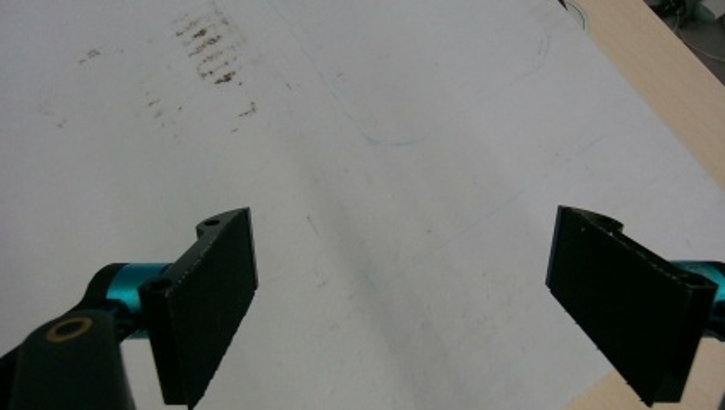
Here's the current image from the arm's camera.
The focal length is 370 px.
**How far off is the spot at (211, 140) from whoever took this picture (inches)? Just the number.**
10

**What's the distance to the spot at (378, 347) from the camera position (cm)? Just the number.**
23

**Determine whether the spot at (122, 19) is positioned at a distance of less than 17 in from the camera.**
Yes.

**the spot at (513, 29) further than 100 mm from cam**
Yes.

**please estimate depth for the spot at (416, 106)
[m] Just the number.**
0.28

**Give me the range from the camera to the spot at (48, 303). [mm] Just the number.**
233

